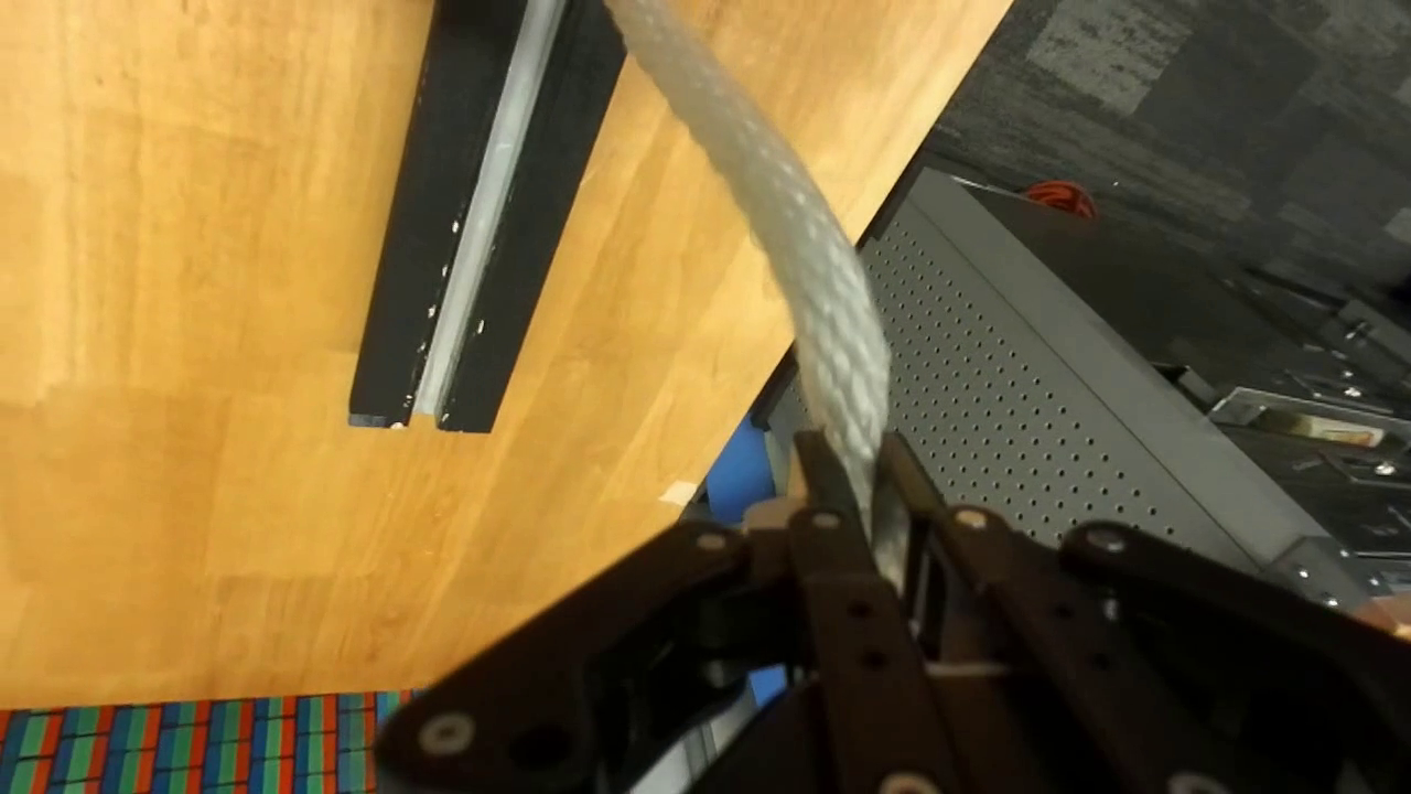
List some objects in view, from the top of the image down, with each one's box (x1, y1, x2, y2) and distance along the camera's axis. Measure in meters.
gray perforated metal cabinet: [862, 170, 1381, 609]; 1.000 m
blue plastic object: [706, 419, 775, 524]; 1.543 m

